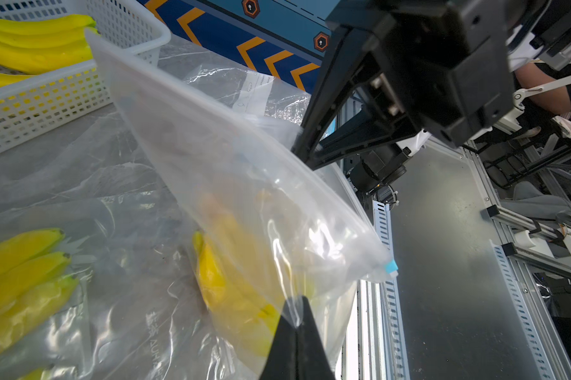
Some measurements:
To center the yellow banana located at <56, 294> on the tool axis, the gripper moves 255 millimetres left and 110 millimetres down.
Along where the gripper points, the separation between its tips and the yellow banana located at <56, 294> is 92 millimetres.
